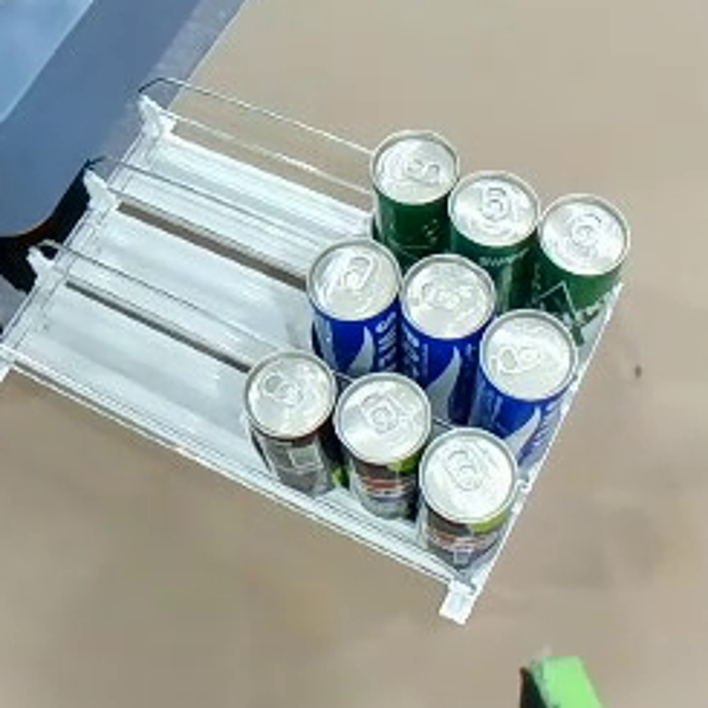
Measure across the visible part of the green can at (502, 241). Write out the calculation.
Real size ≈ 4.9 cm
Edges: (449, 241), (536, 241)
Apparent size = 536 - 449 = 87 px
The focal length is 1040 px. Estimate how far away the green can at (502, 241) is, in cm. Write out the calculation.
Distance from the camera = focal length × real size / apparent size = 1040 × 4.9 / 87 = 58.6 cm
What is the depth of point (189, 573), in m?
0.66
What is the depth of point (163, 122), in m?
0.79
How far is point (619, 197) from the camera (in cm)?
71.5
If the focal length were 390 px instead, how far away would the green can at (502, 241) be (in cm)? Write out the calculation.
Distance from the camera = focal length × real size / apparent size = 390 × 4.9 / 87 = 22.0 cm
